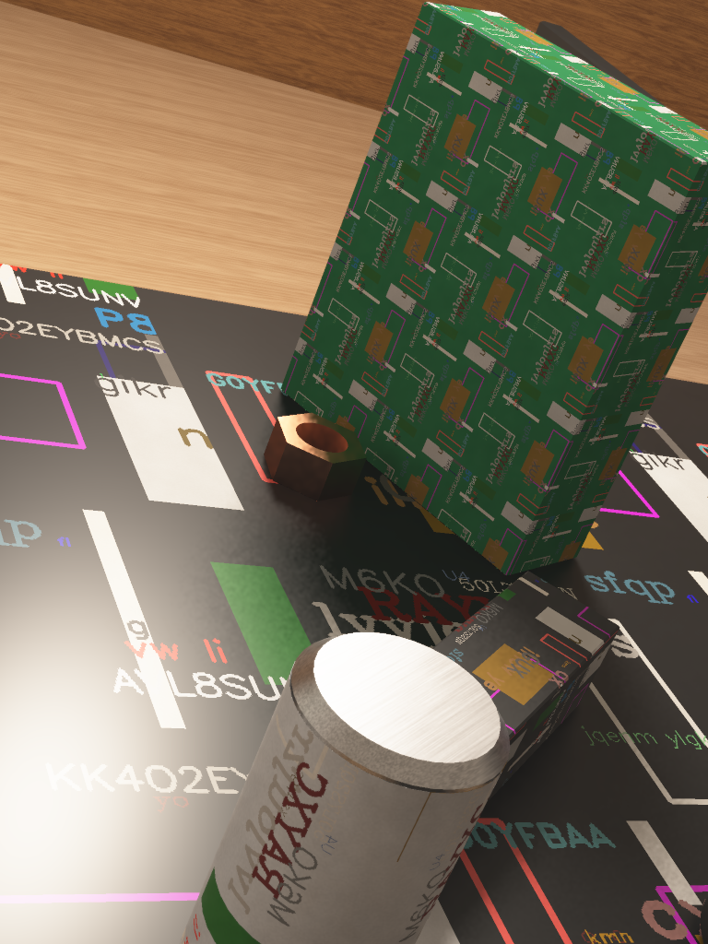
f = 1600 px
From the viewpoint of this photo, the nut seen at (x=314, y=456) is 70 cm away.
The box seen at (x=508, y=284) appears at a camera distance of 69 cm.
Seen from the camera, the point at (x=634, y=382) lies at a depth of 69 cm.
From the camera's viewpoint, the farther of the point at (x=313, y=825) and the point at (x=581, y=352) is the point at (x=581, y=352).
